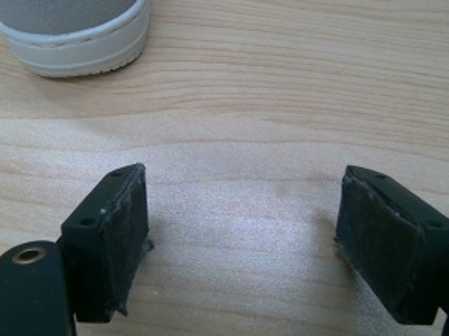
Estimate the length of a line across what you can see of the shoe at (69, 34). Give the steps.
Real size: about 5.2 cm
Edges: (3, 34), (146, 34)
Size in the image = 146 - 3 = 143 px
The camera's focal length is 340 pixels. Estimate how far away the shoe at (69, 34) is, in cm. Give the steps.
Distance = focal length * real size / size in the image = 340 * 5.2 / 143 = 12.4 cm
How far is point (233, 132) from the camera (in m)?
0.127
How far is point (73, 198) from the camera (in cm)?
11.3
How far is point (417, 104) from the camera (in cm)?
13.5
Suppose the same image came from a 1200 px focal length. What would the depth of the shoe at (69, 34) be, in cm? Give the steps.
Distance = focal length * real size / size in the image = 1200 * 5.2 / 143 = 43.6 cm
